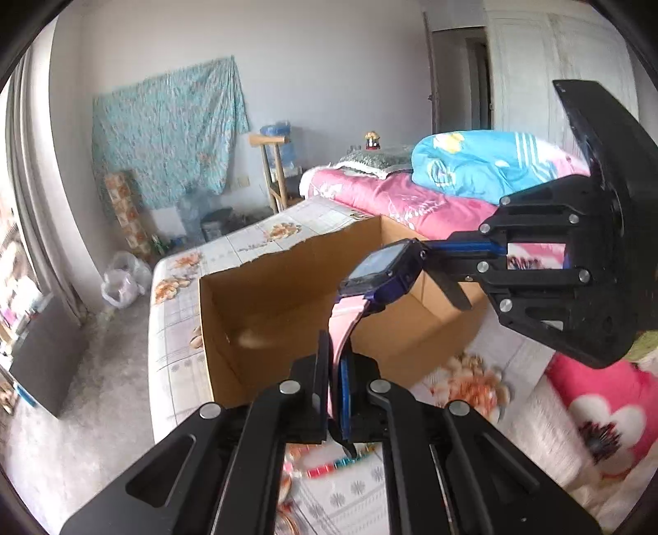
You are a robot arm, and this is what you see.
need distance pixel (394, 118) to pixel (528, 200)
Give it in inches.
About 107.4 inches.
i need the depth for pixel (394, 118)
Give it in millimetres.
About 2256 millimetres.
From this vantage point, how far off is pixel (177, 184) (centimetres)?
About 165.0 centimetres.
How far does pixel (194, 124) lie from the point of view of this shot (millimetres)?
About 1483 millimetres.
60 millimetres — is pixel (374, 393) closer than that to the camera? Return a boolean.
False
